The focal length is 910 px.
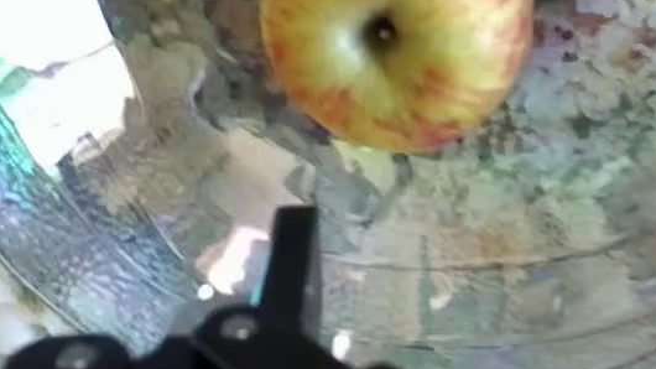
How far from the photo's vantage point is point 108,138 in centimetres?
30.7

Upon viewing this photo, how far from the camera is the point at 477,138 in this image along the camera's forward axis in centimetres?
33.9

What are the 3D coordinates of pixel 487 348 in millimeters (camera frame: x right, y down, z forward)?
(54, 55, 304)

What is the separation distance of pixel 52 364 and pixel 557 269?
22.7 cm

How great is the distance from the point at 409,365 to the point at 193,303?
0.077 metres

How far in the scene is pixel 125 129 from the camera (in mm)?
309

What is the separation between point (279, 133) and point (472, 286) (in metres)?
0.099

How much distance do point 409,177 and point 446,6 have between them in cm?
11.8

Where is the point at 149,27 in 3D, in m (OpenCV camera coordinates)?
(-0.069, -0.061, 0.358)

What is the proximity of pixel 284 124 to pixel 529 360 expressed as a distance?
0.436 feet

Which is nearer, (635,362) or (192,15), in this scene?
(635,362)

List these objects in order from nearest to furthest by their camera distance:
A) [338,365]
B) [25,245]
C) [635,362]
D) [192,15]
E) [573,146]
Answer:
1. [338,365]
2. [635,362]
3. [25,245]
4. [573,146]
5. [192,15]

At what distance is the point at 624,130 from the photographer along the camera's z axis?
0.320 meters

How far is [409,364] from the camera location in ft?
1.019

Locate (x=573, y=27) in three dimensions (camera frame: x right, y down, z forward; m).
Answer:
(0.086, -0.055, 0.310)

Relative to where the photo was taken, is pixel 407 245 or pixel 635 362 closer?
pixel 635 362

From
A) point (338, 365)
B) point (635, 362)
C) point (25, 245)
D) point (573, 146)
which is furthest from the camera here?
point (573, 146)

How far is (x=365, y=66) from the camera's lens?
26.2 centimetres

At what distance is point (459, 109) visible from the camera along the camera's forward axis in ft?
0.857

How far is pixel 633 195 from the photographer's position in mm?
303

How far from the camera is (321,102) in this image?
269 millimetres

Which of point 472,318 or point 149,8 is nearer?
point 472,318

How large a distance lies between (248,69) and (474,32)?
12.6 cm
